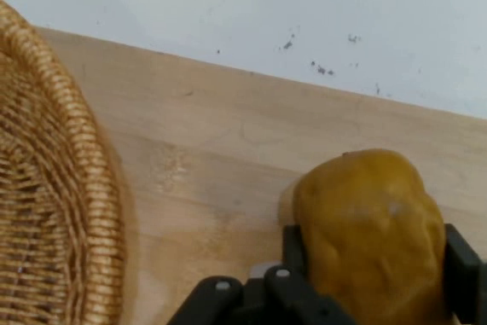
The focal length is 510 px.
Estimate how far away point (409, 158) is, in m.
0.241
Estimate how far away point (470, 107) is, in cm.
26.6
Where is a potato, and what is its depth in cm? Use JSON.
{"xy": [369, 231], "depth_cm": 16.1}
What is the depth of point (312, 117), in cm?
24.9
